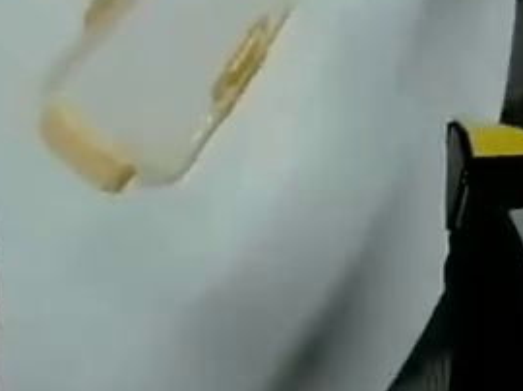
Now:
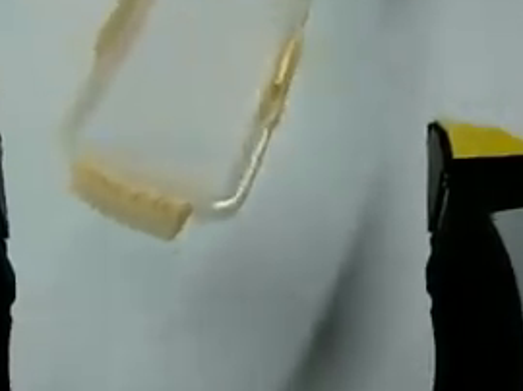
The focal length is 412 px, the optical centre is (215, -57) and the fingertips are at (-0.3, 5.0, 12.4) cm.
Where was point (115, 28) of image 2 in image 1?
[104, 3]
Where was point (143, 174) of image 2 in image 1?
[98, 131]
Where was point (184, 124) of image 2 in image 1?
[147, 96]
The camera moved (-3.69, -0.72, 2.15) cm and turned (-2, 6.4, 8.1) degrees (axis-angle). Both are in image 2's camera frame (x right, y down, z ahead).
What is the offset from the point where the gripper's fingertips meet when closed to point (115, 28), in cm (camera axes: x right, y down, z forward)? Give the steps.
In image 1: (104, 3)
Lens distortion: small
Corrected for the turn = (104, 3) rotated by (2, -6.4, -8.1) degrees = (63, 9)
Disparity in x = 63 - 115 = -52 px
Pixels from centre = 63 - 215 = -152 px
Depth = (focal length * move right - pixels from centre * move ahead) / disparity = (412 * (-3.69) - (-152) * 2.15) / (-52) = (-1520.28 - (-326.8)) / (-52) = -1193.48 / (-52) = 23.0 cm
Right of the camera ~ -5.8 cm
Down from the camera ~ 4.8 cm
Offset = (right, down, depth) - fingertips = (-5.8, 4.8, 23.0) - (-0.3, 5.0, 12.4) = (-5.5, -0.2, 10.6) cm
Would closing now pinch that exact spot? no
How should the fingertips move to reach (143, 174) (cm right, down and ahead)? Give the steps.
In image 1: (98, 131)
Lens distortion: large, but it has little effect on this depth
Corrected for the turn = (98, 131) rotated by (2, -6.4, -8.1) degrees = (77, 138)
Disparity in x = 77 - 143 = -66 px
Pixels from centre = 77 - 215 = -138 px
Depth = (focal length * move right - pixels from centre * move ahead) / disparity = (412 * (-3.69) - (-138) * 2.15) / (-66) = (-1520.28 - (-296.7)) / (-66) = -1223.58 / (-66) = 18.5 cm
Right of the camera ~ -3.7 cm
Down from the camera ~ 11.8 cm
Offset = (right, down, depth) - fingertips = (-3.7, 11.8, 18.5) - (-0.3, 5.0, 12.4) = (-3.4, 6.8, 6.1) cm
Would closing now pinch that exact spot? no
